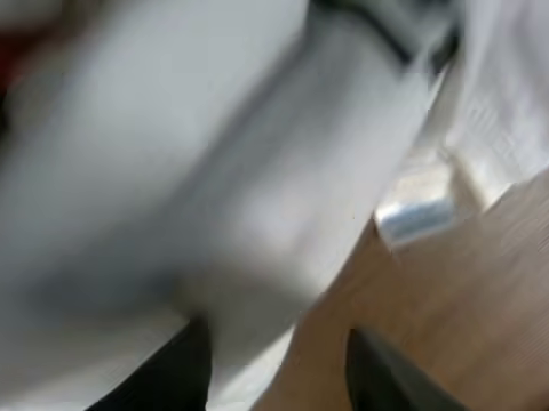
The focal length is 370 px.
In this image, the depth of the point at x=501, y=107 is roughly 5.7 inches.
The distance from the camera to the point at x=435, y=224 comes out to 6.5 inches.
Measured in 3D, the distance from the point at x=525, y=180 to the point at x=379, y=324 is 3.7 inches.
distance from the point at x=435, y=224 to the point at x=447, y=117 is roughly 1.9 inches
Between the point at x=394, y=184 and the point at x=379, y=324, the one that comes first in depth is the point at x=394, y=184.
